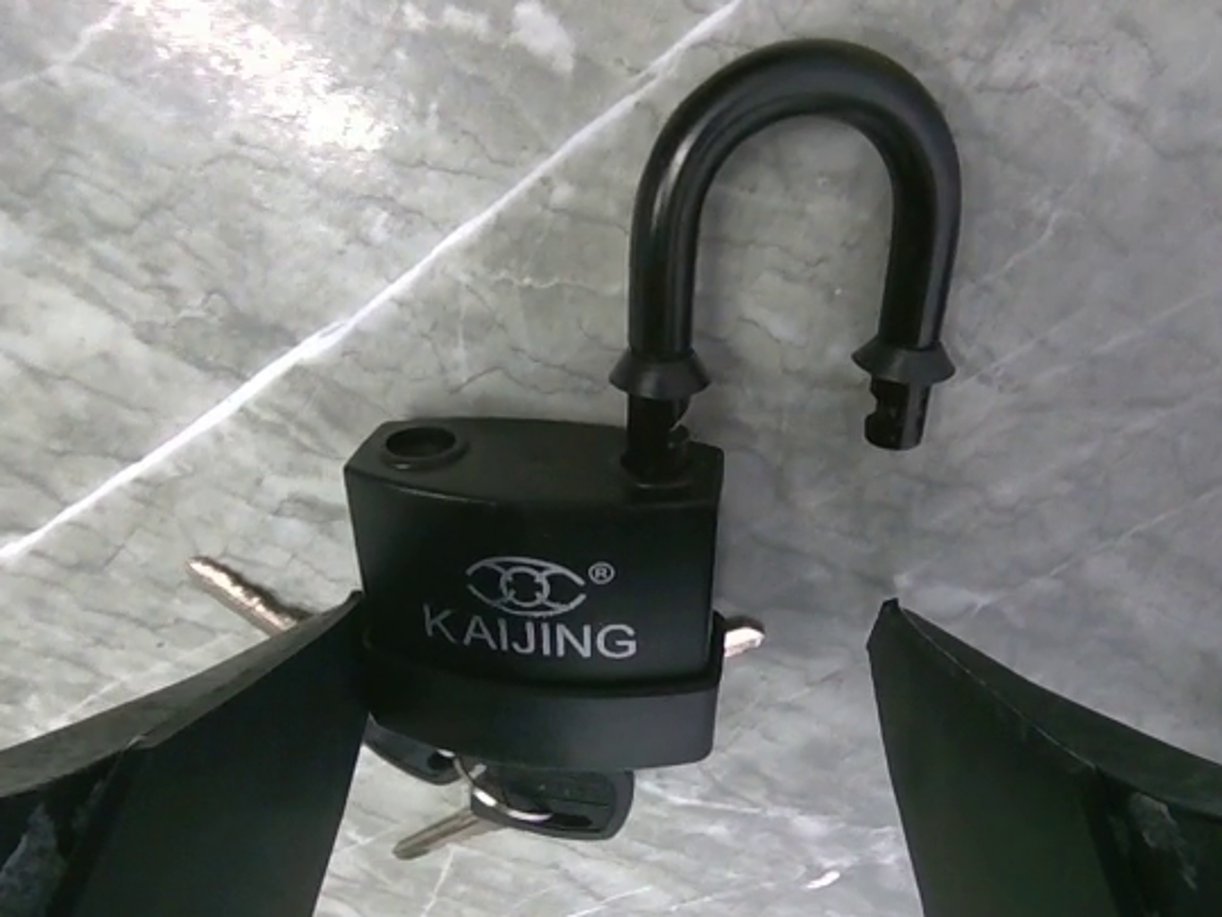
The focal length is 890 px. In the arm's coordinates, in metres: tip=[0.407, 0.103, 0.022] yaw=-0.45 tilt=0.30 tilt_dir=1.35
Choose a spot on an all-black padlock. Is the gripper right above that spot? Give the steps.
All-black padlock: pixel (546, 632)
Spot straight below the gripper: (618, 626)
Error right in the picture ≈ -0.007 m
Error up in the picture ≈ 0.015 m
Picture right, in the arm's axes = (cos(yaw), sin(yaw)) = (cos(-0.45), sin(-0.45)) = (0.900, -0.435)
Picture up, in the arm's axes = (-sin(yaw), cos(yaw)) = (0.435, 0.900)
Move = error right * picture right + error up * picture up = -0.007 * (0.900, -0.435) + 0.015 * (0.435, 0.900) = (0.000, 0.017) m
Goal = tip + move = (0.407, 0.103) + (0.000, 0.017) = (0.407, 0.120) m
Length of the move = sqrt(0.000^2 + 0.017^2) = 0.017 m
Lined up (within 0.02 m)? 0.017 < 0.02, so yes
